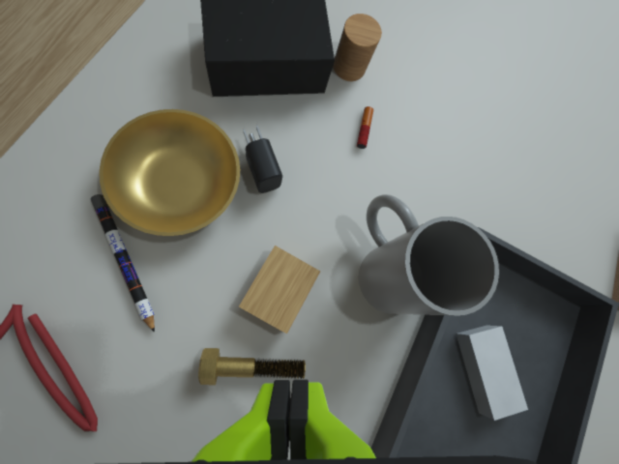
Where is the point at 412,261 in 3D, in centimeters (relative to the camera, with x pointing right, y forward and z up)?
(10.0, 34.9, -2.9)

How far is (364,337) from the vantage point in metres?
0.33

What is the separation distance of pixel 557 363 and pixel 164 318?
0.37 metres

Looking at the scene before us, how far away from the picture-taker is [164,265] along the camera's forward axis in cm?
32.0

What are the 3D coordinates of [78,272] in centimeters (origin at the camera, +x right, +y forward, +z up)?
(-19.8, 30.9, -3.4)

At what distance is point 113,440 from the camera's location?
0.939ft

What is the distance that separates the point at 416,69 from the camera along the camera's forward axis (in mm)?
401

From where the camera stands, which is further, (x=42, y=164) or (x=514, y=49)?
(x=514, y=49)

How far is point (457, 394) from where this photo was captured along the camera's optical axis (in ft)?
1.08

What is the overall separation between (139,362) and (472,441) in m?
0.30

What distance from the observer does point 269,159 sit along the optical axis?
0.31 m

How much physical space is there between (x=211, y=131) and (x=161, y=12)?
15.8 centimetres

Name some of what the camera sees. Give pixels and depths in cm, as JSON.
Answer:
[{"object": "block", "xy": [280, 289], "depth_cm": 29.9}, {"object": "pen", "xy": [123, 260], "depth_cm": 30.6}, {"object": "mug", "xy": [436, 265], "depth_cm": 31.7}, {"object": "tray", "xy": [545, 357], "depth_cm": 34.8}, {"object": "bowl", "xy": [169, 172], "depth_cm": 33.4}, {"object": "bolt", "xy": [245, 367], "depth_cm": 29.2}]

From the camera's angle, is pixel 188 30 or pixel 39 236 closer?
pixel 39 236

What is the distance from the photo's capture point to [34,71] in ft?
3.38

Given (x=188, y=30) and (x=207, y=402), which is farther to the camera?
(x=188, y=30)

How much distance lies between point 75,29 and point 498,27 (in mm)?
1183

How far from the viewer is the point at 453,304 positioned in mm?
266
